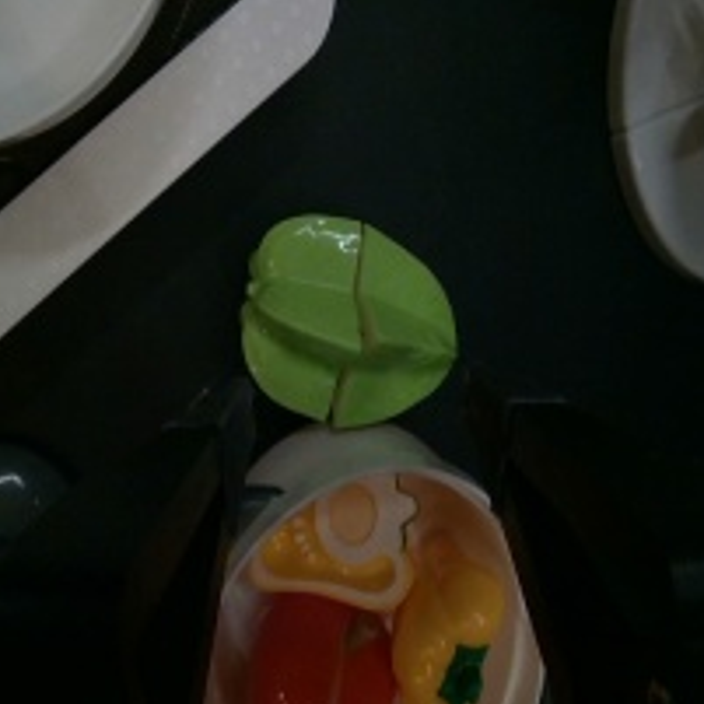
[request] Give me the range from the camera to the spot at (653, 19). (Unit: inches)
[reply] 7.8 inches
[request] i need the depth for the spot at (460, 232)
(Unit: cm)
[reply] 20.0 centimetres
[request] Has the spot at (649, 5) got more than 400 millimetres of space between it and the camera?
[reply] no
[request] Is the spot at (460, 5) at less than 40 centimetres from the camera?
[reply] yes
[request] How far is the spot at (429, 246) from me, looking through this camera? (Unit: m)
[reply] 0.197 metres
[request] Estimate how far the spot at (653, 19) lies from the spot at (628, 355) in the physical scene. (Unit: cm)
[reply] 9.7 centimetres
